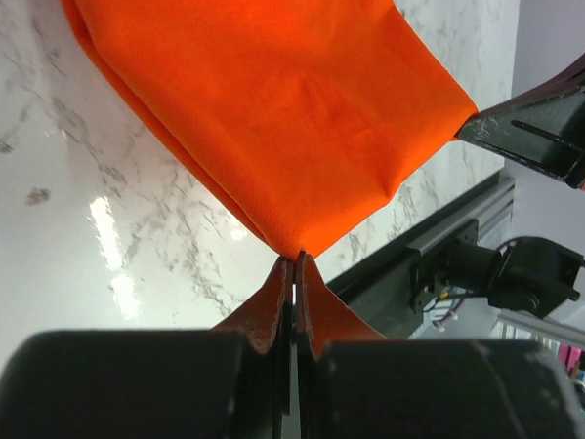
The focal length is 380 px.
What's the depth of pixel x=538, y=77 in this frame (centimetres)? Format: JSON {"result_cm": 63.7}
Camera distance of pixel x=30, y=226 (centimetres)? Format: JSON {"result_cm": 17.8}
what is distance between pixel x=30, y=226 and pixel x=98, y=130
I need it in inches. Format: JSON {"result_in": 2.2}
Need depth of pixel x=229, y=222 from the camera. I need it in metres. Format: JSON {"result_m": 0.260}
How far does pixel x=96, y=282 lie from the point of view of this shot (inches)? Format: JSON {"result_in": 8.0}
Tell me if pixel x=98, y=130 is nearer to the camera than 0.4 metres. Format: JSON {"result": true}
